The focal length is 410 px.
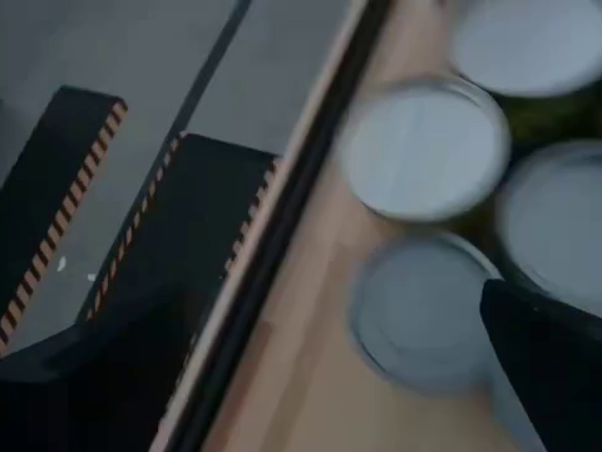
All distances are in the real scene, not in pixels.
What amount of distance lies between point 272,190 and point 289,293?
8.3 cm

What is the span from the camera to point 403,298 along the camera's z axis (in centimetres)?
16.4

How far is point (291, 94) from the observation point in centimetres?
134.3

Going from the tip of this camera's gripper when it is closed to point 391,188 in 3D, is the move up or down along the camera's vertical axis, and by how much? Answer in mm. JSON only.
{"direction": "up", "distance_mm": 35}

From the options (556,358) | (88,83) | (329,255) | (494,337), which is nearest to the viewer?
(556,358)

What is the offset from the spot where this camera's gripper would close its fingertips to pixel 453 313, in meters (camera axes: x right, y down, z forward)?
(0.046, 0.014, 0.046)

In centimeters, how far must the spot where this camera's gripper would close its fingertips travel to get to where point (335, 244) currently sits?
20.4

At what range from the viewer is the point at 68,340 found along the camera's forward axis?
68mm

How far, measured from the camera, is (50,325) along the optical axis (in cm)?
135.9

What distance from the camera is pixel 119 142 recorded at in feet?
4.999

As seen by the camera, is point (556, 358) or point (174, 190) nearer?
point (556, 358)

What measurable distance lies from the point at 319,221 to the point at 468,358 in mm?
188

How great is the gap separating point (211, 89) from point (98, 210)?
586 millimetres

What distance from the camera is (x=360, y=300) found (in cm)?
16.8

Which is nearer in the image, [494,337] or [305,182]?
[494,337]

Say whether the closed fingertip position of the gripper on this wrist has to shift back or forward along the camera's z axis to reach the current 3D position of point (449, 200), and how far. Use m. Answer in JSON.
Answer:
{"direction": "forward", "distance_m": 0.045}

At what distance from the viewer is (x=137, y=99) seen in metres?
1.572

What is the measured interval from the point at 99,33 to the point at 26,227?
2.962 ft

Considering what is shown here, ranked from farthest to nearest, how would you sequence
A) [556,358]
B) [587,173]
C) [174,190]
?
[174,190], [587,173], [556,358]

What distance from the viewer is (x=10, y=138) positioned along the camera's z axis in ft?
5.718

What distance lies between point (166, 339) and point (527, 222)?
13.5 centimetres

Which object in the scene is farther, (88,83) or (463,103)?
(88,83)

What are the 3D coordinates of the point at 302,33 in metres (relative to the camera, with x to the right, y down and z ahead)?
(0.007, -0.672, 1.417)

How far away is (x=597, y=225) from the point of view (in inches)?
5.81

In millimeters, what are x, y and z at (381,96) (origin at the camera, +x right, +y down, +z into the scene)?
(37, -59, 184)

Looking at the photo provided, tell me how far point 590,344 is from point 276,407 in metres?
0.251

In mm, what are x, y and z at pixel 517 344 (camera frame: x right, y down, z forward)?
(50, 27, 91)
